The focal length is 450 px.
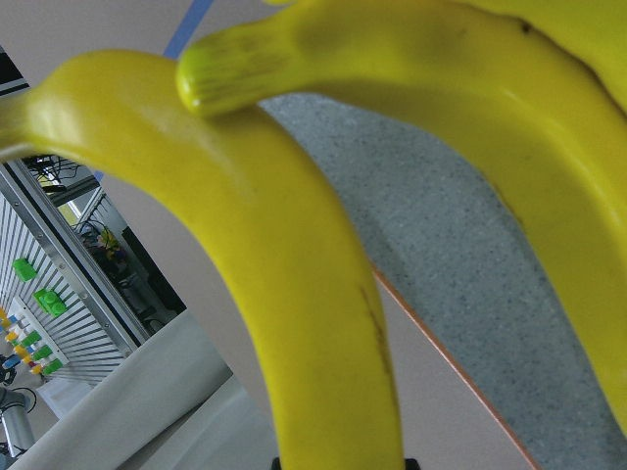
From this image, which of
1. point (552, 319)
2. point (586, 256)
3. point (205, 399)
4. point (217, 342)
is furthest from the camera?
point (205, 399)

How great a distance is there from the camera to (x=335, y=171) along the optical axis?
181 millimetres

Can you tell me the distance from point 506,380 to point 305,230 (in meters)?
0.125

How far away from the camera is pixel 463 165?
0.163 m

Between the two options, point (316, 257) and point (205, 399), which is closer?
point (316, 257)

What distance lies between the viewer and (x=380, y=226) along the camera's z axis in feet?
0.602

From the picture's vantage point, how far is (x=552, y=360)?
0.170m

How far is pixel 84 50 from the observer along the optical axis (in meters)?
0.365

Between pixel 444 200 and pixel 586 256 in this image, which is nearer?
pixel 586 256

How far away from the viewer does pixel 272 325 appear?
106mm

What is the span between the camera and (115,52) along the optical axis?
10.8 cm

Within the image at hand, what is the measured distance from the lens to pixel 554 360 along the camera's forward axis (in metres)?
0.170

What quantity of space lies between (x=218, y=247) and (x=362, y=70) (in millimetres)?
54

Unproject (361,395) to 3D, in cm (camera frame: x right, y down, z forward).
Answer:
(1.1, 3.7, 10.6)

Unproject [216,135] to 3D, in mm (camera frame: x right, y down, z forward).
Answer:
(-22, -23, 103)

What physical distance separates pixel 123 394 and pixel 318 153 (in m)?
0.932

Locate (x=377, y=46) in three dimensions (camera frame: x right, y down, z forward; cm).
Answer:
(1.5, -4.4, 10.5)

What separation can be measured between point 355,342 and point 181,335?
37.84 inches

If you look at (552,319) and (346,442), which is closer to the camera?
(346,442)

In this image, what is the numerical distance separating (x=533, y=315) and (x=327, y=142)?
0.102m

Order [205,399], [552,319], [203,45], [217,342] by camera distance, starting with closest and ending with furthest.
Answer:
[203,45], [552,319], [217,342], [205,399]

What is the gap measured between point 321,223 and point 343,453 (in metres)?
0.054

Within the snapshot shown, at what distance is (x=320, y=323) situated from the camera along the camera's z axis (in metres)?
0.104
